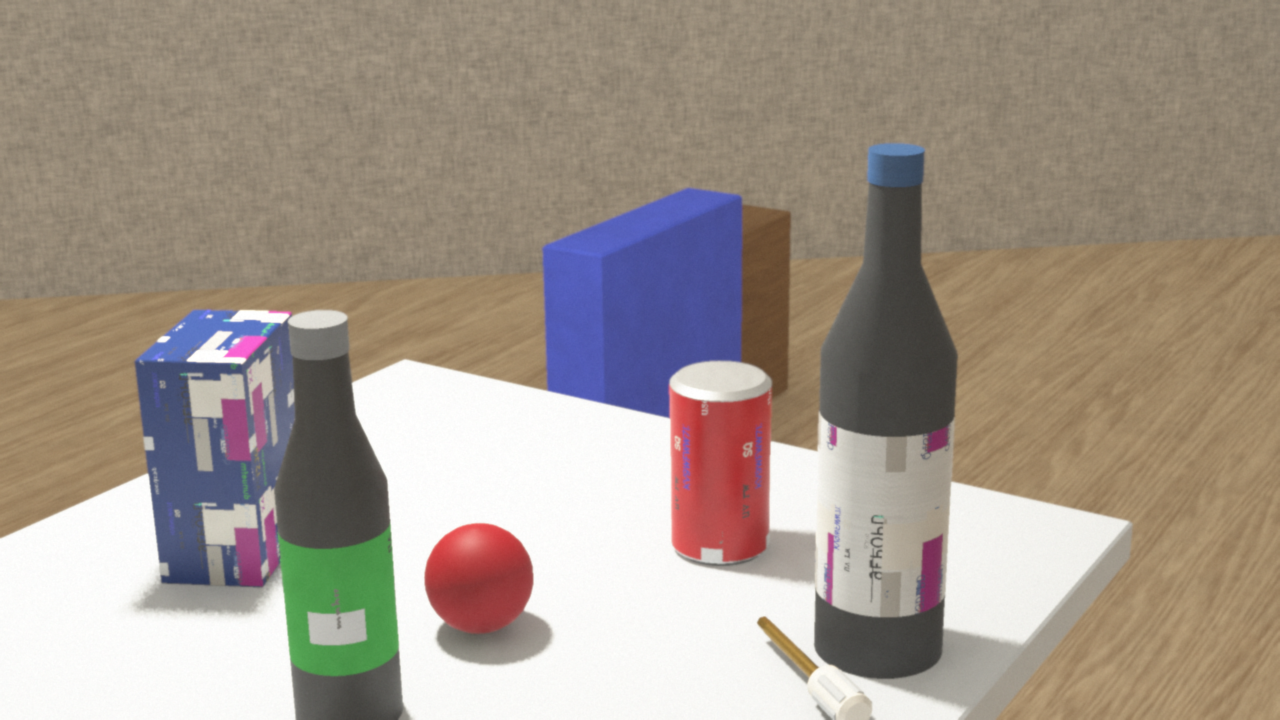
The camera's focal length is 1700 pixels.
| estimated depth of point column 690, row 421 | 1086 mm |
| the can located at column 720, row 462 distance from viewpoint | 1088 mm |
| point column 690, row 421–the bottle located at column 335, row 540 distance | 282 mm |
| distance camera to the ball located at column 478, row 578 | 1000 mm |
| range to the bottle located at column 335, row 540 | 886 mm |
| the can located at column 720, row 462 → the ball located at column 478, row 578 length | 182 mm |
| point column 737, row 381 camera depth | 1094 mm |
